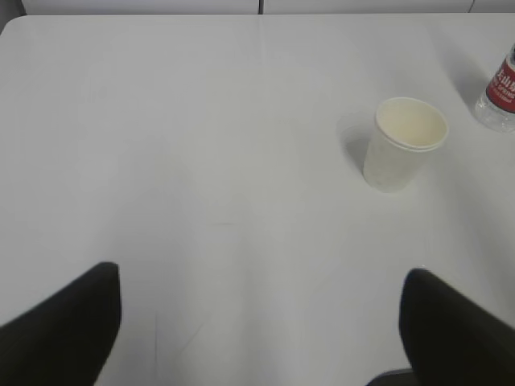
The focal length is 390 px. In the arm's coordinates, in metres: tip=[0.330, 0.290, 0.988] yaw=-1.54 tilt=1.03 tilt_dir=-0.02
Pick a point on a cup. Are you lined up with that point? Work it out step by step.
Cup: at (412, 129)
Where the gripper would land if it went straight down: below the image
Error right in the image ≈ 0.175 m
Error up in the image ≈ 0.261 m
Image right, in the arm's axes = (cos(yaw), sin(yaw)) = (cos(-1.54), sin(-1.54)) = (0.031, -1.000)
Image up, in the arm's axes = (-sin(yaw), cos(yaw)) = (1.000, 0.031)
Move = error right * image right + error up * image up = 0.175 * (0.031, -1.000) + 0.261 * (1.000, 0.031) = (0.266, -0.167) m
Goal = tip + move = (0.330, 0.290) + (0.266, -0.167) = (0.596, 0.123) m
Distance to move = sqrt(0.266^2 + (-0.167)^2) = 0.314 m
Lined up (within 0.02 m)? 0.314 >= 0.02, so no
